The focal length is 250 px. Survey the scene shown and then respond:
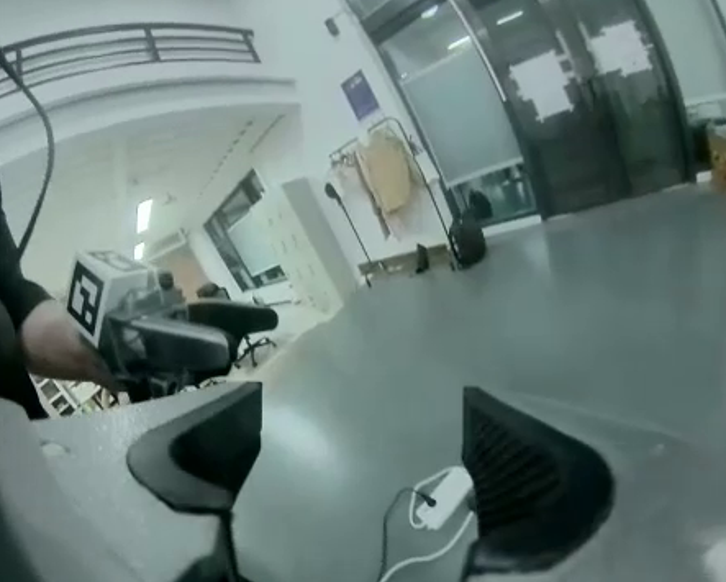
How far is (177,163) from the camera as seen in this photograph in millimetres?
2634

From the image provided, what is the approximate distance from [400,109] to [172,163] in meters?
3.012

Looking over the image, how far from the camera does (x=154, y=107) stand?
1282mm

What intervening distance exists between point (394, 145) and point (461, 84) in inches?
37.95

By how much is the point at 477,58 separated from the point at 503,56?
256mm

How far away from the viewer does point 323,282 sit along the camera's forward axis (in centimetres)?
340.3

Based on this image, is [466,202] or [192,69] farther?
[466,202]

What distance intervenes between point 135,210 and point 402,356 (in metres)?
4.087

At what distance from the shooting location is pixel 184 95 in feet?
4.759

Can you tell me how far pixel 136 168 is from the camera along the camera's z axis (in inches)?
82.15

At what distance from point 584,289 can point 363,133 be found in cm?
231.9

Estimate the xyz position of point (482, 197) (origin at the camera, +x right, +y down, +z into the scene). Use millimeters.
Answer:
(1350, -1023, 2482)

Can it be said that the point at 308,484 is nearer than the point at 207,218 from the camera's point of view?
Yes

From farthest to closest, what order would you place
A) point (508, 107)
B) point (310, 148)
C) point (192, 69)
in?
1. point (310, 148)
2. point (508, 107)
3. point (192, 69)

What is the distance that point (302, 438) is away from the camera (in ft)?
4.375

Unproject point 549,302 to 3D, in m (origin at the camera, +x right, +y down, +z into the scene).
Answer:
(1.143, 0.096, 1.317)

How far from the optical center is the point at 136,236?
141.37 inches

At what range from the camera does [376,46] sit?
76.21 inches

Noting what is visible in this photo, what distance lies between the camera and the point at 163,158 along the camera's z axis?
7.525 feet

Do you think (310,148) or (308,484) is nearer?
(308,484)

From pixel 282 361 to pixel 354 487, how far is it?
1660 millimetres

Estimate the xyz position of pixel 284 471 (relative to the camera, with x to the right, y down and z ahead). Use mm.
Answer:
(-410, 970, 1157)

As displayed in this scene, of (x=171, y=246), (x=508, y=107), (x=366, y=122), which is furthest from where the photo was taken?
(x=171, y=246)
